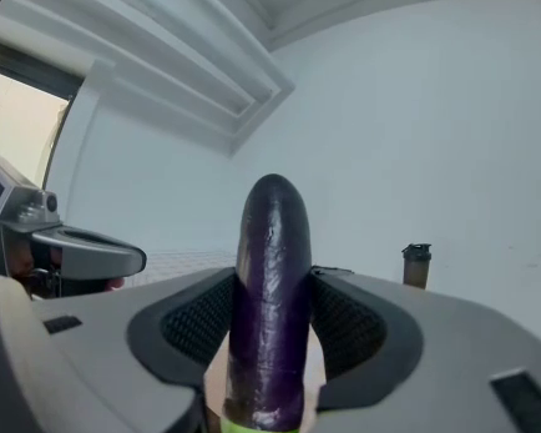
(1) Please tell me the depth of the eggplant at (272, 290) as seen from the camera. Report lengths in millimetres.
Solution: About 101 millimetres from the camera.
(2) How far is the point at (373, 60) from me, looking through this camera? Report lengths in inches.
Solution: Somewhere near 29.1 inches.
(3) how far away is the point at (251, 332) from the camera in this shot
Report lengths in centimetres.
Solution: About 9.8 centimetres.
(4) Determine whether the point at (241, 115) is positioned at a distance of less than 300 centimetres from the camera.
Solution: Yep
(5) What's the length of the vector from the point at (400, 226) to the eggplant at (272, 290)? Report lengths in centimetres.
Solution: It's about 81.5 centimetres.
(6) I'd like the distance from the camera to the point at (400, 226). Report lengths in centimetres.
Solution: 70.8 centimetres or so.
